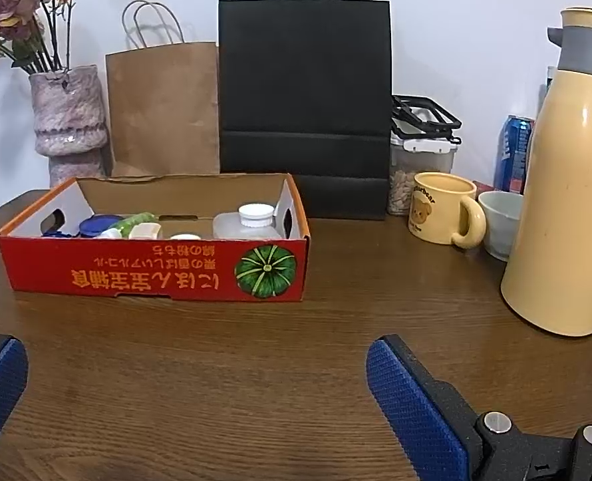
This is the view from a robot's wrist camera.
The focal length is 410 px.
Tell me how far into the scene the surface at x=522, y=135 sits, measured from the camera.
(A) 1227 millimeters (B) 620 millimeters (C) 872 millimeters
B
Tell me how far into the scene the surface at x=271, y=82 sits, measured from the camera.
(A) 839 millimeters (B) 548 millimeters
B
Tell me how far into the scene the surface at x=24, y=464 sits, measured from the camera.
(A) 193 millimeters (B) 399 millimeters
A
Tell me how far into the scene the surface at x=275, y=36 sits, measured from the camera.
(A) 370 millimeters (B) 261 millimeters (C) 184 millimeters (D) 525 millimeters
D
Tell me how far into the scene the surface at x=416, y=132 sits, measured from the camera.
(A) 577 millimeters (B) 66 millimeters (C) 136 millimeters (D) 280 millimeters
A
Tell me how far into the scene the surface at x=459, y=358 sits, measured from the camera.
(A) 334 millimeters (B) 505 millimeters
A
How far is the surface at x=160, y=53 from where the picture was taken?
(A) 575 millimeters (B) 1264 millimeters
A
